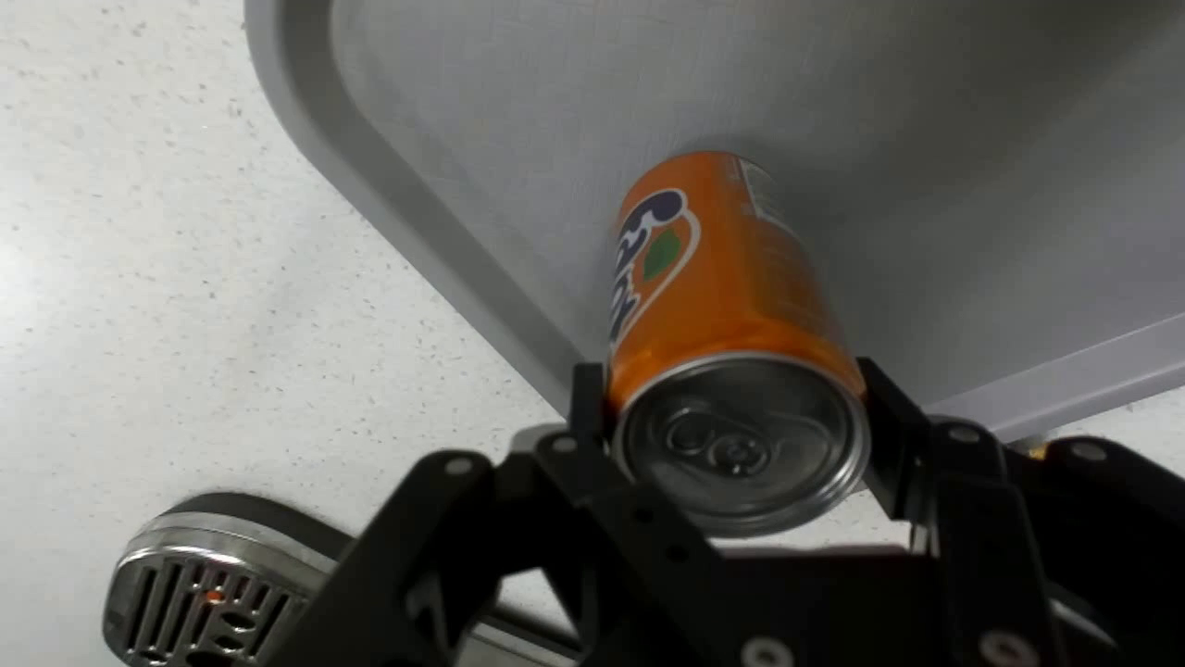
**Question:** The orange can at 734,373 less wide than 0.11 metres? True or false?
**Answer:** True.

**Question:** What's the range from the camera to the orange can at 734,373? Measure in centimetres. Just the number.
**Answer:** 14.1

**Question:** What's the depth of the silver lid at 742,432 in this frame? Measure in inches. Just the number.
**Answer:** 5.8

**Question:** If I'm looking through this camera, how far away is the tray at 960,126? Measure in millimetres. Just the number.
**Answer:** 218

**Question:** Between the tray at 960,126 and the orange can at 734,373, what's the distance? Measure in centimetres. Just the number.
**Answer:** 13.9

